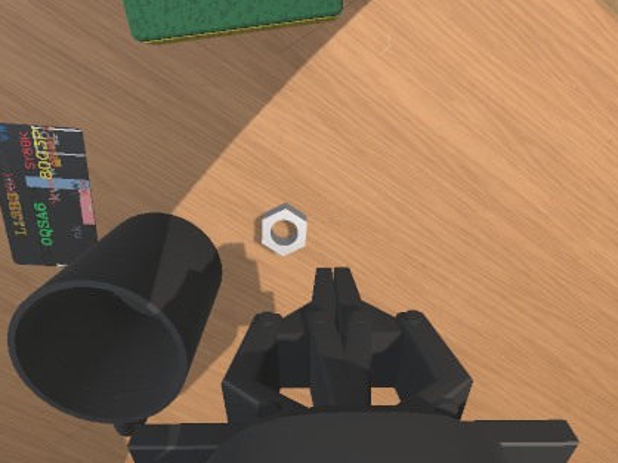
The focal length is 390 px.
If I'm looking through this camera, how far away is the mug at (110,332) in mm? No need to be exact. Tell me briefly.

Along the camera's viewing axis, the mug at (110,332) is 225 mm out.

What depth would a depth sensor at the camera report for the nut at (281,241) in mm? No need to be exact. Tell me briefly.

The nut at (281,241) appears at a camera distance of 237 mm.

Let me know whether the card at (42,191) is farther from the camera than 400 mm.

No.

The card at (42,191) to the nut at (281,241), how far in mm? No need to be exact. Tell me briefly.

Measured in 3D, the distance from the card at (42,191) to the nut at (281,241) is 143 mm.

